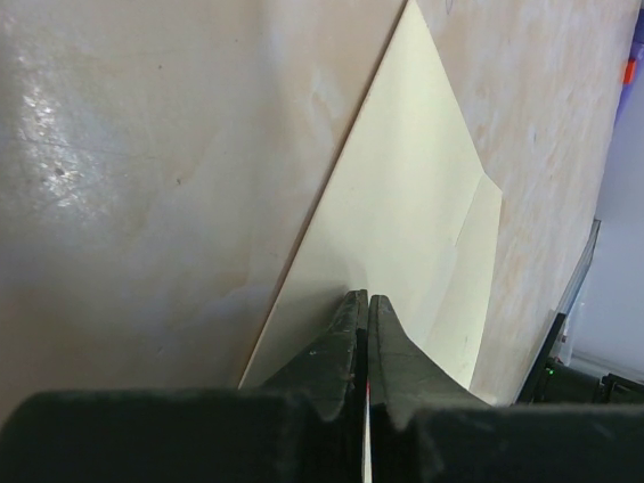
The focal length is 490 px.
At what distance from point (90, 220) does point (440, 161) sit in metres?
0.131

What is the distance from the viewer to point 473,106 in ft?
0.635

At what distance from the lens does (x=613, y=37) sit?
430 mm

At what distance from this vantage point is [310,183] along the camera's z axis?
121mm

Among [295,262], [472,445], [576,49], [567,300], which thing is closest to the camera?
[472,445]

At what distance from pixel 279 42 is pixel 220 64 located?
1.6 centimetres

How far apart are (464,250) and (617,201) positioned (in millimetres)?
602

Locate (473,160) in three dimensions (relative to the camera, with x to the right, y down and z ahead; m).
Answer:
(0.066, -0.035, 0.208)

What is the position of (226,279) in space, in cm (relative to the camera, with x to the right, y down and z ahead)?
(-2.0, 0.8, 10.6)

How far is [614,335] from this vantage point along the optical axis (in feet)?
2.675

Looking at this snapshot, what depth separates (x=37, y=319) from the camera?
7.7 cm

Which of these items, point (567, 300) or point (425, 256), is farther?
point (567, 300)

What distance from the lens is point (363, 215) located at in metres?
0.144

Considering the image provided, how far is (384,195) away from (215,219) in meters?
0.067

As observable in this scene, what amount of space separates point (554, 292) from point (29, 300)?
55.2 centimetres

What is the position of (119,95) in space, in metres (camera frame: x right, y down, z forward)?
(-0.030, -0.022, 0.077)

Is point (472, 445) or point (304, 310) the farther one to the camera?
point (304, 310)

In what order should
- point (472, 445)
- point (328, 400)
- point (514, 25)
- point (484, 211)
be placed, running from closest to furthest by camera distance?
point (472, 445), point (328, 400), point (514, 25), point (484, 211)

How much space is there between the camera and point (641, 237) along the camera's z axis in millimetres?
704

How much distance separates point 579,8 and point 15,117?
332mm

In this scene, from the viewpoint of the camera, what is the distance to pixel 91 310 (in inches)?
3.27

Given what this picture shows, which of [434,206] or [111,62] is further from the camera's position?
[434,206]

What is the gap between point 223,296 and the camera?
4.21 inches
